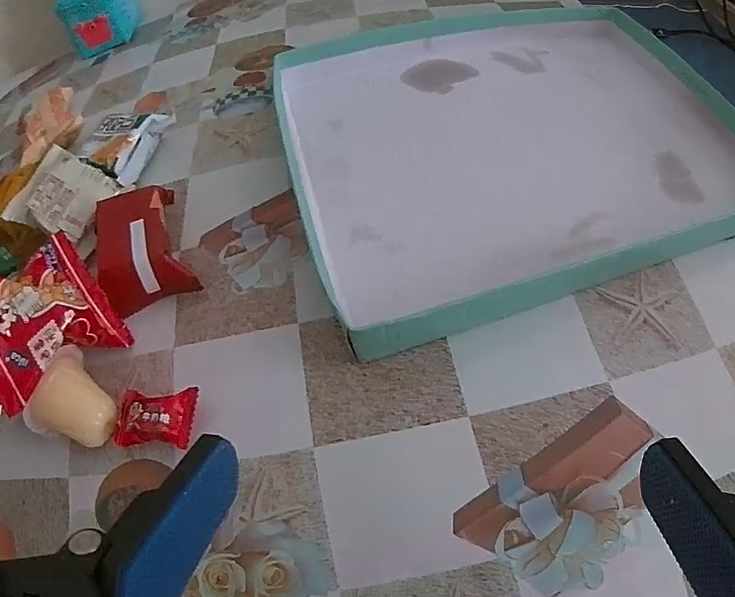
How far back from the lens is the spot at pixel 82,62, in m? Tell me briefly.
Measured from the camera, the spot at pixel 82,62 is 0.430 m away.
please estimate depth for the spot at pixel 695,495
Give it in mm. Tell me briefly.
Along the camera's viewing axis, the spot at pixel 695,495 is 70 mm out.
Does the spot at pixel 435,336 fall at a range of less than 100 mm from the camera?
no
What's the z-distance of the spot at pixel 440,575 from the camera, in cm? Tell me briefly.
The camera sees the spot at pixel 440,575 at a depth of 15.9 cm.
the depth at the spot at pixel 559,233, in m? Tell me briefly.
The spot at pixel 559,233 is at a depth of 0.235 m.
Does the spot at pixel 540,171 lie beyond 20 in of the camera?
no
